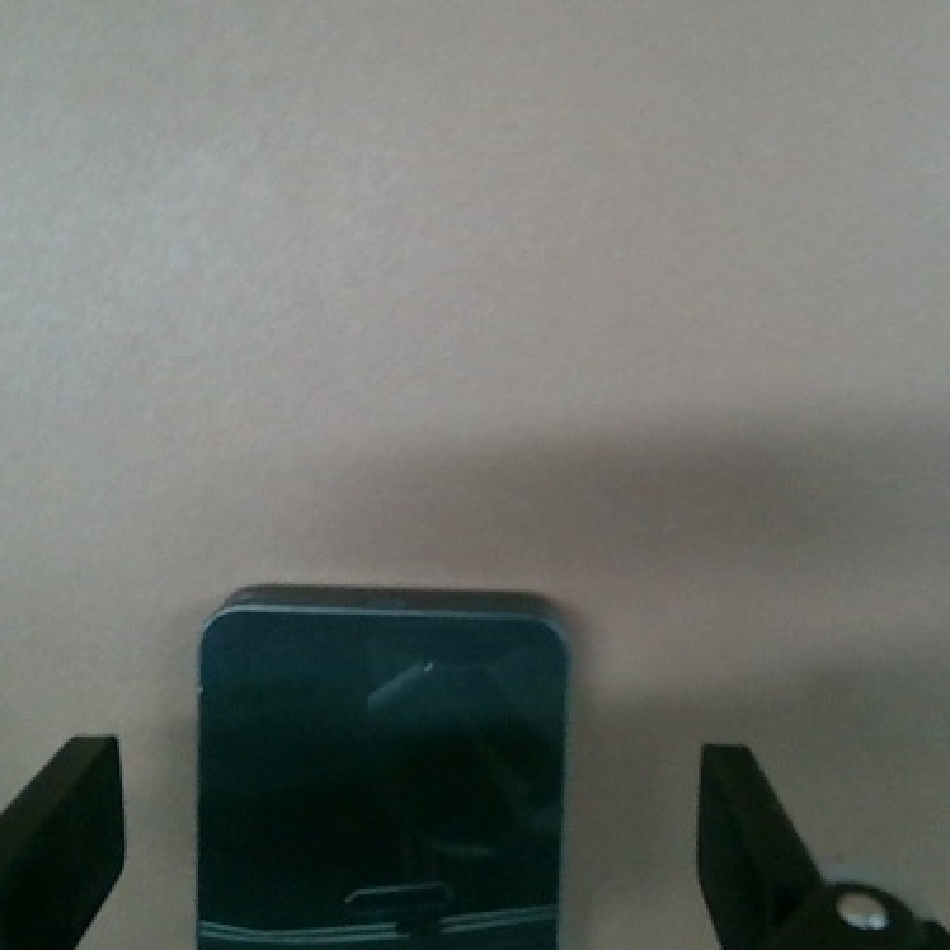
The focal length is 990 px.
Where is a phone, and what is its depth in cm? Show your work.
Pixel: (384, 725)
Edge pixels: (200, 797), (563, 801)
Apparent span = sqrt((563 - 200)^2 + (801 - 797)^2) = 363 px
Actual span ≈ 7.1 cm
Depth = focal length * actual span / apparent span = 990 * 7.1 / 363 = 19.4 cm
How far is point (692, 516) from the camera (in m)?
0.204
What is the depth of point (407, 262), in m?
0.201
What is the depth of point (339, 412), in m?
0.203
